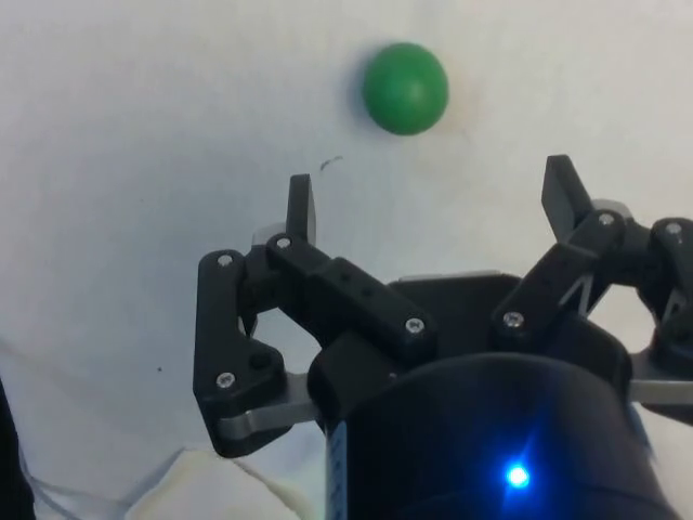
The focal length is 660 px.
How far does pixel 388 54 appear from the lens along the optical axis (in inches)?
12.69

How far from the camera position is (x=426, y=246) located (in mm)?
414

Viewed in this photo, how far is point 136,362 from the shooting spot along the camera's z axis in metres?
0.488

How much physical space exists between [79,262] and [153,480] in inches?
8.82

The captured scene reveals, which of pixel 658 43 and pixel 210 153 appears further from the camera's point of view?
pixel 210 153

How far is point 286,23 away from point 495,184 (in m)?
0.148

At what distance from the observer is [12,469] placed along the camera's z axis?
0.573 metres

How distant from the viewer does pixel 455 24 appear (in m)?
0.335

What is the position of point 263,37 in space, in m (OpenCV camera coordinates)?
(-0.044, -0.122, 0.343)

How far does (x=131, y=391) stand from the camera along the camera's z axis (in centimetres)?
50.6

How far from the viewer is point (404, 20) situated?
33.5 centimetres

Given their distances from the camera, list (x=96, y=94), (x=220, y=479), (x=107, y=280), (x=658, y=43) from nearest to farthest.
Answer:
(x=658, y=43)
(x=96, y=94)
(x=107, y=280)
(x=220, y=479)

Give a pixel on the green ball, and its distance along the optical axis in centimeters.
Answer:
[406, 88], 31.6 centimeters

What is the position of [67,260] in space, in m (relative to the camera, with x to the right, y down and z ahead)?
(-0.184, -0.007, 0.435)

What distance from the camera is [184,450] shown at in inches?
21.34

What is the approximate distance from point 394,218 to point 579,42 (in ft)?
0.456

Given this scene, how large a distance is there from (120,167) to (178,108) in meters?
0.055

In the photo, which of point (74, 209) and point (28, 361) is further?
point (28, 361)
